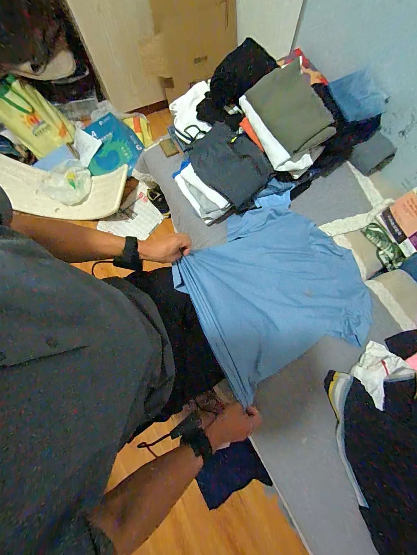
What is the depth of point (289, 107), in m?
0.594
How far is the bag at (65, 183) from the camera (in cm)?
120.7
